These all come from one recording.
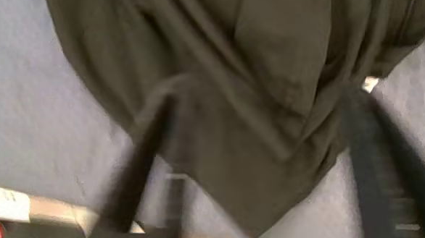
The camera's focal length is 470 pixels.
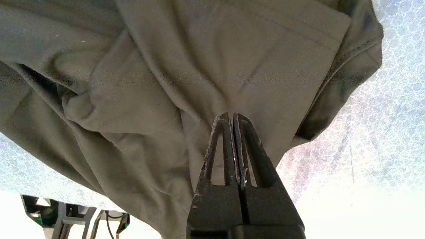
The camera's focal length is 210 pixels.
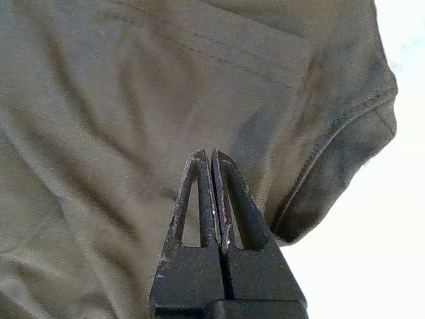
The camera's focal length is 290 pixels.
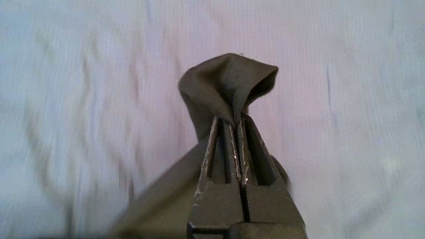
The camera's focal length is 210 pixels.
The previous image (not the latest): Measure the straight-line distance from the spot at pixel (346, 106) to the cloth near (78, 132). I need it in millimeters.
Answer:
Around 139 mm.
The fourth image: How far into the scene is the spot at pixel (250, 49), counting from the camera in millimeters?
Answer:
Around 327 mm.
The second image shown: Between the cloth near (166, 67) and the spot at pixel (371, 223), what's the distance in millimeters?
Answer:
Around 261 mm.
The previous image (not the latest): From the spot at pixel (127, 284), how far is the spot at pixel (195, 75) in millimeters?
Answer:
Around 120 mm.
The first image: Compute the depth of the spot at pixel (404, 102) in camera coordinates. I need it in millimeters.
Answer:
Around 315 mm.
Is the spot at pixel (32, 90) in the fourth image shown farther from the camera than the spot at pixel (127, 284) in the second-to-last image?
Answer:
Yes.
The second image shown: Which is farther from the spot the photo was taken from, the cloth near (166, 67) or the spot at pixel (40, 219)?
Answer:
The spot at pixel (40, 219).
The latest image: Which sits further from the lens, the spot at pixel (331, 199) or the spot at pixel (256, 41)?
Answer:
The spot at pixel (256, 41).
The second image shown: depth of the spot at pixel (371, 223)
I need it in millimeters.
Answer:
Around 225 mm.
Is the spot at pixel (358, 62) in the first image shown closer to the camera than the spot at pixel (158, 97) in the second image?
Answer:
No.
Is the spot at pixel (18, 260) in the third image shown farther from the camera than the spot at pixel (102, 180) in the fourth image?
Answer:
No.
